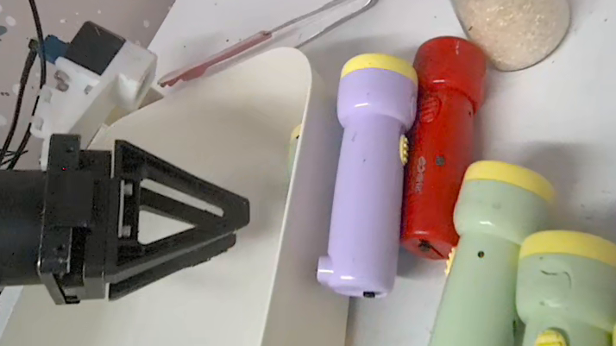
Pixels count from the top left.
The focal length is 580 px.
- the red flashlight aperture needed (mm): 37
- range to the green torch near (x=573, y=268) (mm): 236
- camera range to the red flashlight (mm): 347
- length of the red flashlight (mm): 122
